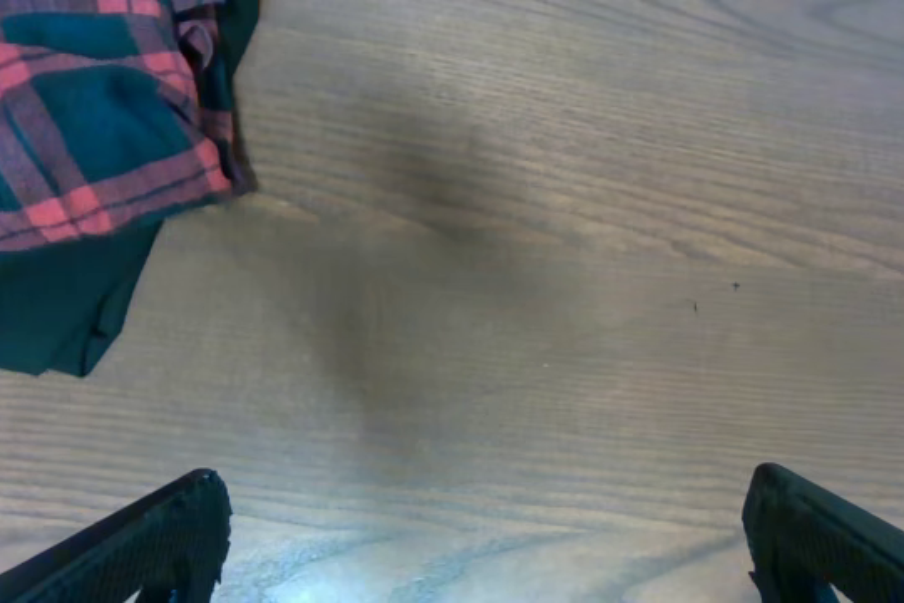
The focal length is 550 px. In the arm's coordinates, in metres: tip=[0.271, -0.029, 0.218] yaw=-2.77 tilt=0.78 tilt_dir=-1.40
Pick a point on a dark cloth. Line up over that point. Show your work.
Dark cloth: at (30, 304)
Going straight down, the gripper lands at: (395, 476)
Error right in the image ≈ -0.196 m
Error up in the image ≈ 0.084 m
Image right, in the arm's axes = (cos(yaw), sin(yaw)) = (cos(-2.77), sin(-2.77)) = (-0.932, -0.363)
Image up, in the arm's axes = (-sin(yaw), cos(yaw)) = (0.363, -0.932)
Move = error right × image right + error up × image up = -0.196 × (-0.932, -0.363) + 0.084 × (0.363, -0.932) = (0.213, -0.007) m
New position = tip + move = (0.271, -0.029) + (0.213, -0.007) = (0.484, -0.036) m
Length of the move = √(0.213² + (-0.007)²) = 0.213 m
Lined up to begin with (within 0.02 m)? 0.213 ≥ 0.02, so no
